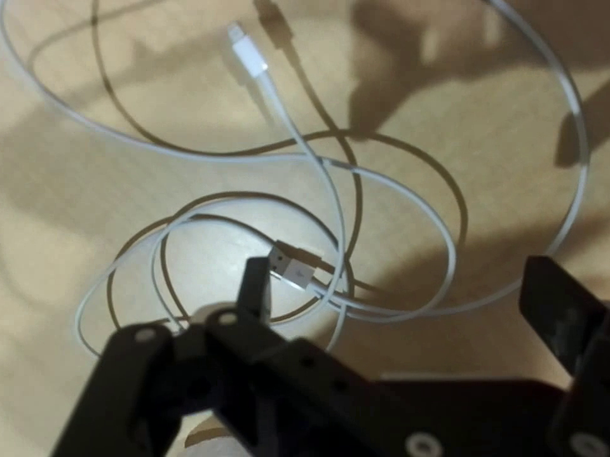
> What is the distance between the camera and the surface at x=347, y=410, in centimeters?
7.8 centimeters
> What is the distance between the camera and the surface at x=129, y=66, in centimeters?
21.3 centimeters
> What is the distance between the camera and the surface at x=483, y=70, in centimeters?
19.0 centimeters
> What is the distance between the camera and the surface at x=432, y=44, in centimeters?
19.0 centimeters
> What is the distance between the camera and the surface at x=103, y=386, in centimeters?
9.2 centimeters
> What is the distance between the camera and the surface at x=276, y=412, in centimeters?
9.7 centimeters
